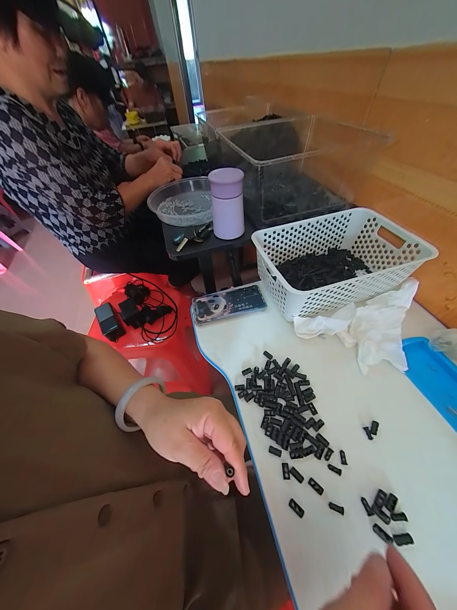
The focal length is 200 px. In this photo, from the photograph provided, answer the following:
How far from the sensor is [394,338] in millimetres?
383

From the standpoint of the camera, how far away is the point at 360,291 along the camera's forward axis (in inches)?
15.71

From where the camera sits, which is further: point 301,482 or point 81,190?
point 81,190

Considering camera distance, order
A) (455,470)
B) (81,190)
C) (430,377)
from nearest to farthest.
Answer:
(455,470) → (430,377) → (81,190)

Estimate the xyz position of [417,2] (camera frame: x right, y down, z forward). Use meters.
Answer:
(0.390, -0.623, 0.404)

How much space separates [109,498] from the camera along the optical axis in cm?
18.6

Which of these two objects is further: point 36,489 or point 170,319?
point 170,319

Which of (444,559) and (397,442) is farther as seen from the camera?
(397,442)

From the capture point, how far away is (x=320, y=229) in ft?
1.676

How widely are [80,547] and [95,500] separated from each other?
27 millimetres

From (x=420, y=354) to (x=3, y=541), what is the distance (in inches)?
22.78

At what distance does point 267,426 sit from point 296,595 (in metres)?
0.156

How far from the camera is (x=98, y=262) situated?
2.527ft

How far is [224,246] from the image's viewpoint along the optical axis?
1.560 feet

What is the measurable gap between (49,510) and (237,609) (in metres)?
0.300

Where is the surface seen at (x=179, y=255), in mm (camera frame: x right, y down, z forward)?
(-113, -115, 451)

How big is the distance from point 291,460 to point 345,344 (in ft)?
0.740

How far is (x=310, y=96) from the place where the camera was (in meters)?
0.706

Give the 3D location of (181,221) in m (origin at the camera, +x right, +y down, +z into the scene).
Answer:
(-0.126, -0.221, 0.522)

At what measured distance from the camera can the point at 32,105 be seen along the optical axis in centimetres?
55.3

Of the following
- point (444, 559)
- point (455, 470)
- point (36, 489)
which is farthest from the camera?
point (455, 470)

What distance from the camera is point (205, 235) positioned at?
1.574ft

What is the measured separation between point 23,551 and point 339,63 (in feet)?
3.418
